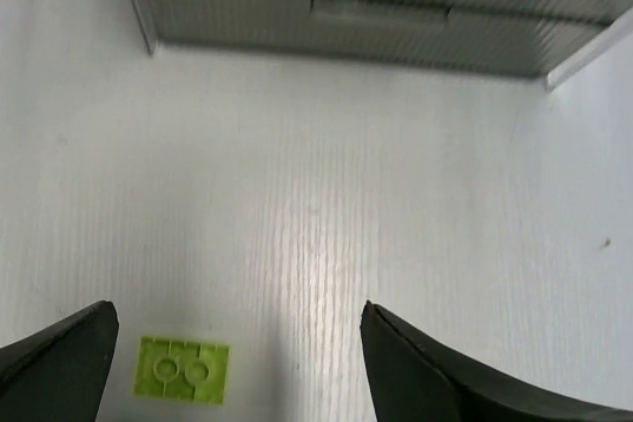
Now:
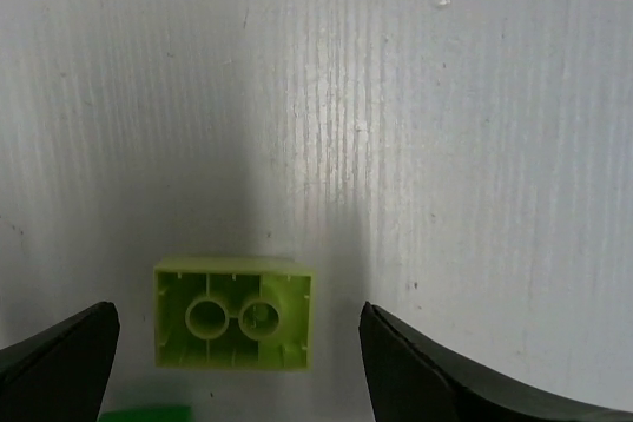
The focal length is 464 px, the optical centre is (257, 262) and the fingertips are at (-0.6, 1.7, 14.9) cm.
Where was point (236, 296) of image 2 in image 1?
[185, 358]
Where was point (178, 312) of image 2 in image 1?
[149, 365]
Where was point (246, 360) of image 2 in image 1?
[187, 397]
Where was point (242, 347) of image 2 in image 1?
[185, 390]
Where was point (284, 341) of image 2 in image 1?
[210, 387]
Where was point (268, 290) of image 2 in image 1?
[204, 355]
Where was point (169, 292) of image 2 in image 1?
[146, 350]
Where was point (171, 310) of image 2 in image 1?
[145, 362]
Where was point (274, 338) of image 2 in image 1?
[204, 385]
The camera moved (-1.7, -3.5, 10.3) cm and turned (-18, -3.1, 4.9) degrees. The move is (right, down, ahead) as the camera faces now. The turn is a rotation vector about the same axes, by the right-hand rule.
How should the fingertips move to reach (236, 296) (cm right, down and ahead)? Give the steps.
In image 1: (185, 358)
Lens distortion: small
Corrected for the turn = (185, 358) rotated by (18, 3.1, -4.9) degrees = (214, 215)
Shift in y = 215 - 296 = -81 px
Pixels from centre = 215 - 262 = -47 px
Depth = (focal length * move down - pixels from centre * move ahead) / shift = (464 * (-3.5) - (-47) * 10.3) / (-81) = (-1624 - (-484.1)) / (-81) = -1139.9 / (-81) = 14.1 cm
Right of the camera = (x - centre x) * depth / focal length = (236 - 257) * 14.1 / 464 = -0.6 cm
Down from the camera = (y - centre y) * depth / focal length = (296 - 262) * 14.1 / 464 = 1.0 cm
From the fingertips = (right, down, depth) - fingertips = (-0.6, 1.0, 14.1) - (-0.6, 1.7, 14.9) = (0.0, -0.7, -0.8) cm
Between the fingers? maybe
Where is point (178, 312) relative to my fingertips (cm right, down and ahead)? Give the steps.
In image 1: (149, 365)
Lens distortion: small
Corrected for the turn = (149, 365) rotated by (18, 3.1, -4.9) degrees = (180, 225)
Shift in y = 225 - 312 = -87 px
Pixels from centre = 225 - 262 = -37 px
Depth = (focal length * move down - pixels from centre * move ahead) / shift = (464 * (-3.5) - (-37) * 10.3) / (-87) = (-1624 - (-381.1)) / (-87) = -1242.9 / (-87) = 14.3 cm
Right of the camera = (x - centre x) * depth / focal length = (178 - 257) * 14.3 / 464 = -2.4 cm
Down from the camera = (y - centre y) * depth / focal length = (312 - 262) * 14.3 / 464 = 1.5 cm
From the fingertips = (right, down, depth) - fingertips = (-2.4, 1.5, 14.3) - (-0.6, 1.7, 14.9) = (-1.8, -0.2, -0.6) cm
Between the fingers? yes
